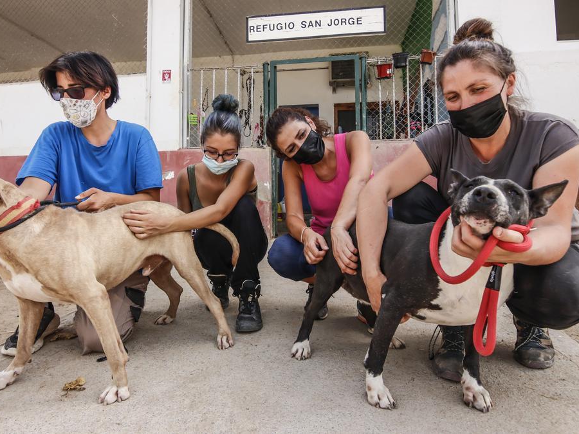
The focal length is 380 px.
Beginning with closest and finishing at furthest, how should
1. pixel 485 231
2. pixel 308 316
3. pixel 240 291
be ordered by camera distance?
1. pixel 485 231
2. pixel 308 316
3. pixel 240 291

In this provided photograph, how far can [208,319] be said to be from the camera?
2.55 metres

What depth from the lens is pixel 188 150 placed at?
5925mm

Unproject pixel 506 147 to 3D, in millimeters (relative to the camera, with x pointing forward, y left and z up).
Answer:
(1643, -890, 288)

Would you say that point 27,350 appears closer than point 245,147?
Yes

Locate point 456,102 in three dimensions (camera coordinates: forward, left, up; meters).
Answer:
(1.60, -0.67, 0.47)

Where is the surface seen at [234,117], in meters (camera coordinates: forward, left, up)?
(2.51, 0.38, 0.67)

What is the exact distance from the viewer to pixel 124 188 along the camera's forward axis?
2.25 m

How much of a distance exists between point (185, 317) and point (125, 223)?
3.23 feet

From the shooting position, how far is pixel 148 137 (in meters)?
2.37

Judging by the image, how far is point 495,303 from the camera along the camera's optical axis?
1.30m

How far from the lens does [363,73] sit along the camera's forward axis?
6133 millimetres

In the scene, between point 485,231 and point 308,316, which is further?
point 308,316

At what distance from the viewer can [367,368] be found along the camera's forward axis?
5.06 feet

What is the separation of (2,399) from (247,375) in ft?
3.39

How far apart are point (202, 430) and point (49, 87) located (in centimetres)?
207

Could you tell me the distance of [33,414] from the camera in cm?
135

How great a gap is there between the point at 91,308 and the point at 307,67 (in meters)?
10.4

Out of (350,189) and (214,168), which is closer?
(350,189)

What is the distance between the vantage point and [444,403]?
152 cm

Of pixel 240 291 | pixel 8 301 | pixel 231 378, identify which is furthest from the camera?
pixel 8 301

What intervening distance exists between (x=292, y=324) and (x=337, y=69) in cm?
905

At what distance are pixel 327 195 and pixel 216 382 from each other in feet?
3.97
